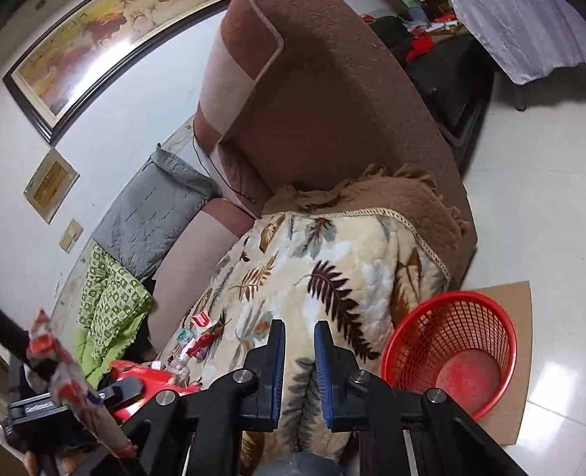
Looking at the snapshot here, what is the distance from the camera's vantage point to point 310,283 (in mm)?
425

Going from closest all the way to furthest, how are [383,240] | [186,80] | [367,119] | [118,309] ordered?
[383,240]
[367,119]
[118,309]
[186,80]

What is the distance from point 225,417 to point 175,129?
1.42 meters

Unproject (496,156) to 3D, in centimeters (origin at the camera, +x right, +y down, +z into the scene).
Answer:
(89.9, -39.6, 80.5)

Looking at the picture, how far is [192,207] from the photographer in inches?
42.69

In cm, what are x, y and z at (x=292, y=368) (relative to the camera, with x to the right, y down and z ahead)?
(-0.1, 19.3, 33.8)

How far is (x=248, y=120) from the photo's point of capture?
73.2 centimetres

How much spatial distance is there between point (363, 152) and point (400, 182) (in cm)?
11.2

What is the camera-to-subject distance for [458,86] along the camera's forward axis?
0.77 metres

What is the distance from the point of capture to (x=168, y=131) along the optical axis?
1145 millimetres

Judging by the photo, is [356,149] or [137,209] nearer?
[356,149]

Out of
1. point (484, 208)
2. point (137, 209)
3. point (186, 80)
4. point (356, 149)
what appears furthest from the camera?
point (186, 80)

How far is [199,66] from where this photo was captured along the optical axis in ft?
3.83

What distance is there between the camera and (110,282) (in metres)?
0.93

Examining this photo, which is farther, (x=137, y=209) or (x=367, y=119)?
(x=137, y=209)

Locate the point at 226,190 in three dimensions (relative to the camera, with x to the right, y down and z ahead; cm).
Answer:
(-29.3, -21.4, 107.0)

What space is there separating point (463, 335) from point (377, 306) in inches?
7.72

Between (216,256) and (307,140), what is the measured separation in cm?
60.8

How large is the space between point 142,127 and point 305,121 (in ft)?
3.39

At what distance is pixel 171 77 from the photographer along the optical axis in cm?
110.7

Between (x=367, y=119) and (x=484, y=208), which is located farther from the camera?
(x=484, y=208)

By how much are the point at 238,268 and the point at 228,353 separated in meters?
0.30

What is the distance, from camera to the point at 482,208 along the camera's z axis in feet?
2.38
